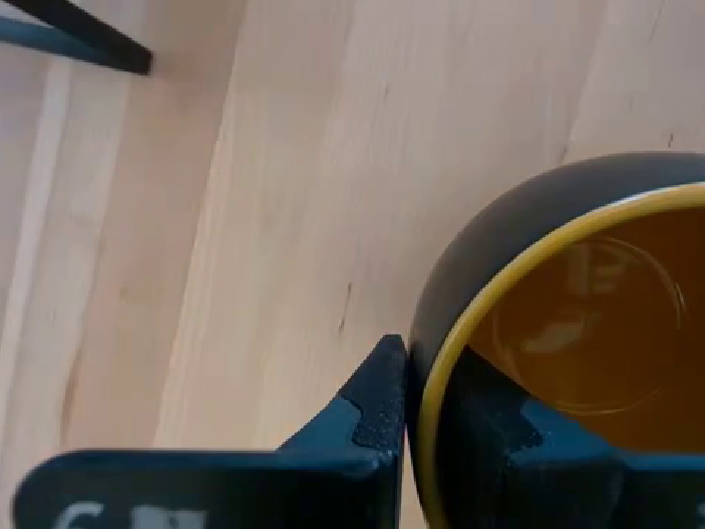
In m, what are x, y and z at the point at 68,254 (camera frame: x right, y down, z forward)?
(-0.133, -0.004, 0.227)

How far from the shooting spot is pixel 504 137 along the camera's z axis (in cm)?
17.8

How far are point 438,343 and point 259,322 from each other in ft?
0.445

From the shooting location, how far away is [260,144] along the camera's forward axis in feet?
0.661

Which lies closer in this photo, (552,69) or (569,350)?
(569,350)

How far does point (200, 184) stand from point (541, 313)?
149mm

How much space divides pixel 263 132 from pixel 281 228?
4.1 cm

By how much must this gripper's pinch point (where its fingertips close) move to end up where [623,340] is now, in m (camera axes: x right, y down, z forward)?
(0.064, 0.002, 0.024)

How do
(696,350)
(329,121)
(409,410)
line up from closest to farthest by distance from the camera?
(409,410), (696,350), (329,121)

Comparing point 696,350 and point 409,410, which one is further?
point 696,350

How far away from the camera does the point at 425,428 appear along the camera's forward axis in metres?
0.078

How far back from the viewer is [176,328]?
214mm

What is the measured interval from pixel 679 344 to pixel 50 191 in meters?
0.260

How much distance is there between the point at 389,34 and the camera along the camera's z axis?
7.36 inches

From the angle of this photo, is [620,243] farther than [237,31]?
No

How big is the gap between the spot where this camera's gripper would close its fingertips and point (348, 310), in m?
0.087

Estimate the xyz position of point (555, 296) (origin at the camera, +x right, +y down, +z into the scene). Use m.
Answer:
(0.058, 0.009, 0.133)

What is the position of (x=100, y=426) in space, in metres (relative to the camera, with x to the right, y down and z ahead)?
(-0.118, 0.076, 0.225)

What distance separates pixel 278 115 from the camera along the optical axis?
19.9 cm

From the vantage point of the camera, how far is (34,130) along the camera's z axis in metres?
0.229

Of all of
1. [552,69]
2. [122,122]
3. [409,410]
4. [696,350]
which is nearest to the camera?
[409,410]

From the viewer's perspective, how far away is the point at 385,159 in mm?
189

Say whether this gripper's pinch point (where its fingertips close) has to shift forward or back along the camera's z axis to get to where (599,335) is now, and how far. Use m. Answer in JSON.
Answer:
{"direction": "forward", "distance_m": 0.025}

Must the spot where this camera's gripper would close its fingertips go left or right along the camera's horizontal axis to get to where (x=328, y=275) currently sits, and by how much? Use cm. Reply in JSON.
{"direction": "left", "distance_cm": 2.4}

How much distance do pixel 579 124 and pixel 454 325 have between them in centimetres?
13.0

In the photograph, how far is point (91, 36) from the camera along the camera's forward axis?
7.19 inches

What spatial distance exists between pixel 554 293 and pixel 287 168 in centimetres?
11.7
